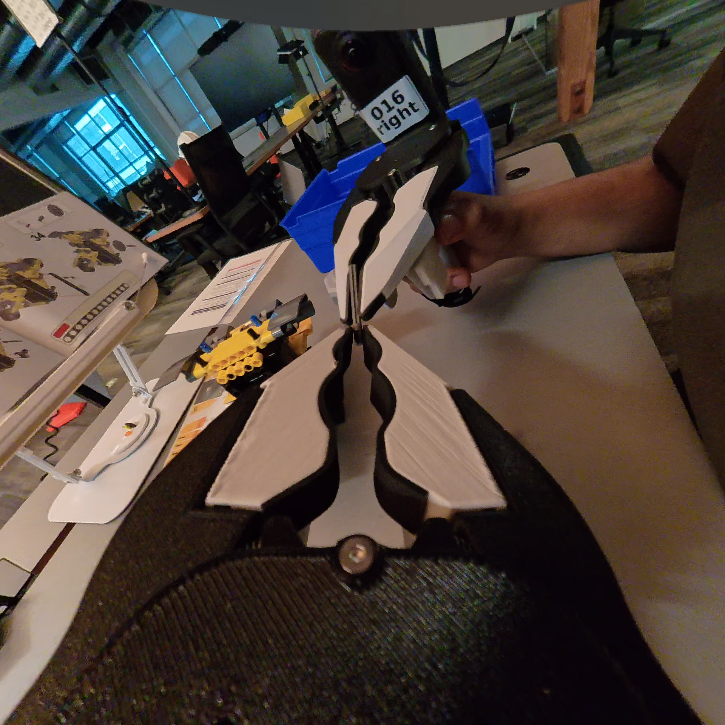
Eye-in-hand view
Measured from the camera, the closer of the spot at pixel (x=175, y=411) and the spot at pixel (x=609, y=105) is the spot at pixel (x=175, y=411).
The distance from the camera to the spot at pixel (x=492, y=73) is 12.0ft.
The range offset of the spot at pixel (x=22, y=154) beyond the spot at pixel (x=301, y=661) is 14.9ft.
Of the spot at pixel (x=292, y=161) and the spot at pixel (x=83, y=391), the more remote from the camera is the spot at pixel (x=292, y=161).
The distance of the spot at pixel (x=175, y=411) from the spot at pixel (x=22, y=154) is about 23.4ft.
